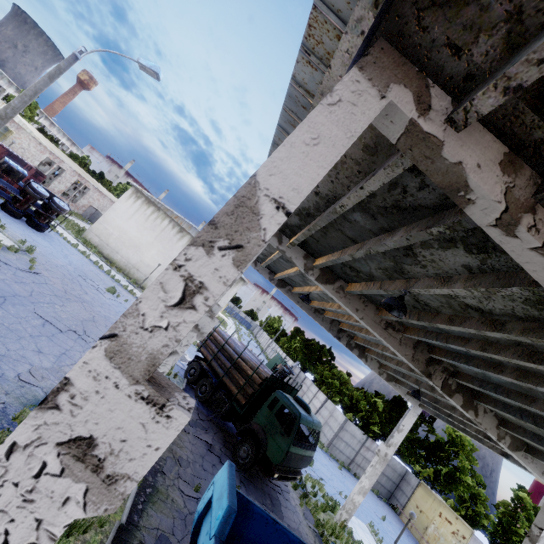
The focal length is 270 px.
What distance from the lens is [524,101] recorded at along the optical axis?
202 cm

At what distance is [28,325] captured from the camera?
10141 millimetres

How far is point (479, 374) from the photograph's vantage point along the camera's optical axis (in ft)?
25.4

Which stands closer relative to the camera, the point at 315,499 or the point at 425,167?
the point at 425,167

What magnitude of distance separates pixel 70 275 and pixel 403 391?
21781mm

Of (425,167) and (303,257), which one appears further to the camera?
(303,257)

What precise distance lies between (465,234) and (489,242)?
275mm

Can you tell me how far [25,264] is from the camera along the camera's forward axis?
14.1 metres

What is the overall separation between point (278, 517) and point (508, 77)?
14.8m

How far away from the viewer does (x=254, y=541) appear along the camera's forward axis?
5.00 metres

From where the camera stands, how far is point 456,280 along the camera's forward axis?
4.39 metres

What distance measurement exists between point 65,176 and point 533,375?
45545 mm

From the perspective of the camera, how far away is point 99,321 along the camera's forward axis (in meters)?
14.9

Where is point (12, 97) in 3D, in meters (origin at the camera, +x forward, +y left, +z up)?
(40.81, 38.96, 26.21)

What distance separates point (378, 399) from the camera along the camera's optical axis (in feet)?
96.2

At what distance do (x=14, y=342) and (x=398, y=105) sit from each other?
39.5 feet

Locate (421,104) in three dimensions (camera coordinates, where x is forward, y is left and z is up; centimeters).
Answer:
(219, -120, 135)

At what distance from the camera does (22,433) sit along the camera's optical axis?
62.2 inches

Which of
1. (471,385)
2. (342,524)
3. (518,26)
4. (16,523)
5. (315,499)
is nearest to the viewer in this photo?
(16,523)

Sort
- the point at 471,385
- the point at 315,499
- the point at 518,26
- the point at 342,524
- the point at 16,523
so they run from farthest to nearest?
the point at 315,499 → the point at 342,524 → the point at 471,385 → the point at 518,26 → the point at 16,523

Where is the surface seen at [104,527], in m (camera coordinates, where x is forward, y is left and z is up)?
(5.94, 3.66, -5.58)

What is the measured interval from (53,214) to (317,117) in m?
25.6

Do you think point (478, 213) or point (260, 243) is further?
point (478, 213)
